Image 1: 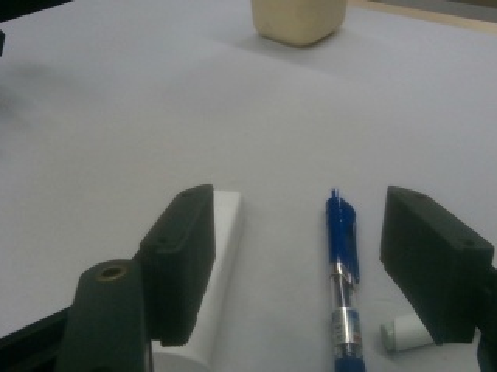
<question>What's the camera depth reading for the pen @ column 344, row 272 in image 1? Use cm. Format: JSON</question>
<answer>{"estimate_cm": 15.9}</answer>
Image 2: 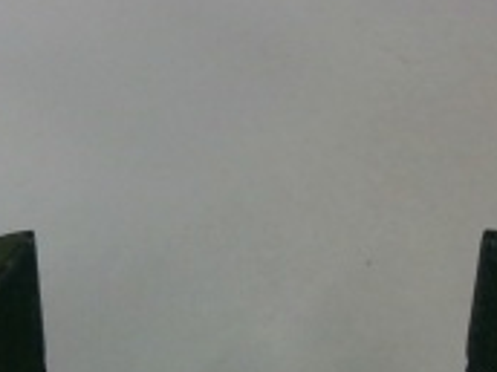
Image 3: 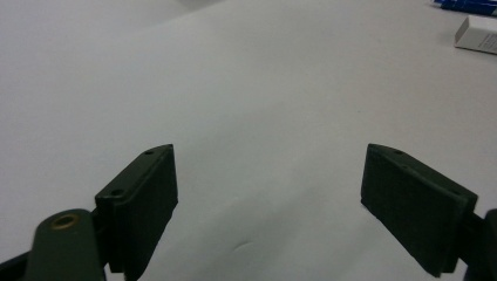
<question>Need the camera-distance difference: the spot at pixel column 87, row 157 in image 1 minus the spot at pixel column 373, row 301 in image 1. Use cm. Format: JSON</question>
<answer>{"estimate_cm": 9.5}</answer>
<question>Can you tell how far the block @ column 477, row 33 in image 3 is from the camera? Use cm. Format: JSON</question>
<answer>{"estimate_cm": 21.5}</answer>
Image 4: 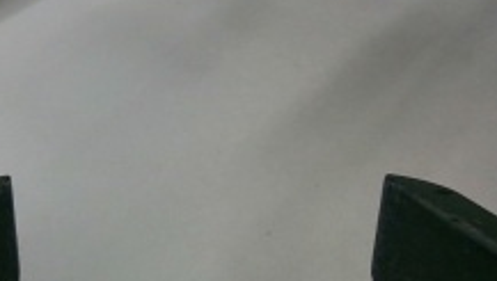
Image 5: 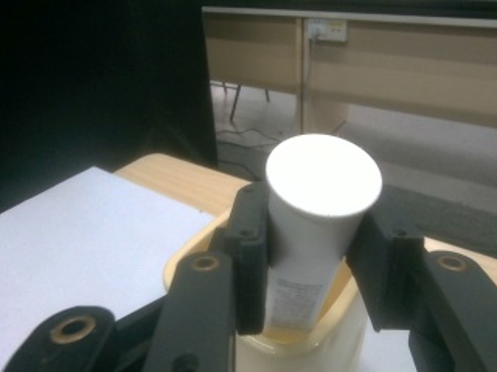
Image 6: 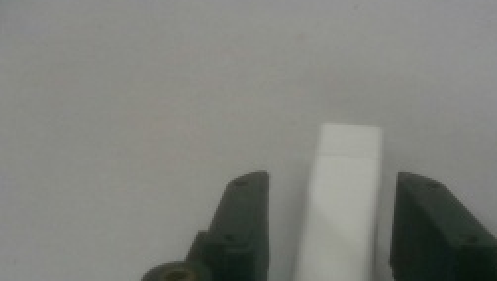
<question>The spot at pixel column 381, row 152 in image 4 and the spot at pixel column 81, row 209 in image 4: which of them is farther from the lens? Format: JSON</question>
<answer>{"estimate": "spot at pixel column 381, row 152 in image 4"}</answer>
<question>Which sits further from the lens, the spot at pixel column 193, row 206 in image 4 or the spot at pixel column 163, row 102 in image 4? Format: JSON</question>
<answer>{"estimate": "spot at pixel column 163, row 102 in image 4"}</answer>
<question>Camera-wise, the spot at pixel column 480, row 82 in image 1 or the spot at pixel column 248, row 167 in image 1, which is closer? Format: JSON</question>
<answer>{"estimate": "spot at pixel column 248, row 167 in image 1"}</answer>
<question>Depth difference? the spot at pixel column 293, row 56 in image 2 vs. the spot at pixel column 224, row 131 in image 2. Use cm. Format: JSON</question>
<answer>{"estimate_cm": 3.1}</answer>
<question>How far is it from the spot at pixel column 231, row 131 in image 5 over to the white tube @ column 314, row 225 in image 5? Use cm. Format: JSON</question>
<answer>{"estimate_cm": 209.4}</answer>
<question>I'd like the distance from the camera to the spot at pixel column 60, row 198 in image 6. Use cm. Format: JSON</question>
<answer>{"estimate_cm": 15.4}</answer>
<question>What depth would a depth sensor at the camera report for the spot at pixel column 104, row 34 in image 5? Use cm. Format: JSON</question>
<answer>{"estimate_cm": 113.7}</answer>
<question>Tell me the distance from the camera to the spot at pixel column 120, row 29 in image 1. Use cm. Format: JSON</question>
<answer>{"estimate_cm": 42.6}</answer>
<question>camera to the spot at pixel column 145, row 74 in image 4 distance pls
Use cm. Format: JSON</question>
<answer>{"estimate_cm": 22.8}</answer>
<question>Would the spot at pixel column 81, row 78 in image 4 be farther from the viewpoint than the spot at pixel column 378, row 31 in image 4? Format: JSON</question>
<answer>{"estimate": false}</answer>
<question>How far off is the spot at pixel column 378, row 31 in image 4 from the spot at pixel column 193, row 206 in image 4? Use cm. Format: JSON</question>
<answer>{"estimate_cm": 14.0}</answer>
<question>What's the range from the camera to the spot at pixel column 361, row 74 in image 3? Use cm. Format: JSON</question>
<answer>{"estimate_cm": 20.0}</answer>
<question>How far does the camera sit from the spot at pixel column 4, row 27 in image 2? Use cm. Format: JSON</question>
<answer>{"estimate_cm": 23.4}</answer>
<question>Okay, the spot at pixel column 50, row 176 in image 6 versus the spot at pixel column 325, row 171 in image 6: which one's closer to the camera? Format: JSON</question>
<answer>{"estimate": "spot at pixel column 325, row 171 in image 6"}</answer>
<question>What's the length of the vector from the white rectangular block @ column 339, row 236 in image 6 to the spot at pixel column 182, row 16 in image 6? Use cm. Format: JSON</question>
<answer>{"estimate_cm": 14.5}</answer>
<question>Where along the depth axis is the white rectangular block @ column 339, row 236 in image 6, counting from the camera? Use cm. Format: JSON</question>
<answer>{"estimate_cm": 8.7}</answer>
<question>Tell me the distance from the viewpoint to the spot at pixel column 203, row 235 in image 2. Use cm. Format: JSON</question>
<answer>{"estimate_cm": 16.8}</answer>
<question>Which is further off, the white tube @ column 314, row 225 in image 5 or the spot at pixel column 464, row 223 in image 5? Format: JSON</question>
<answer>{"estimate": "spot at pixel column 464, row 223 in image 5"}</answer>
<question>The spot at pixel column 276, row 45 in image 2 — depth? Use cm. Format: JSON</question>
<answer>{"estimate_cm": 23.3}</answer>
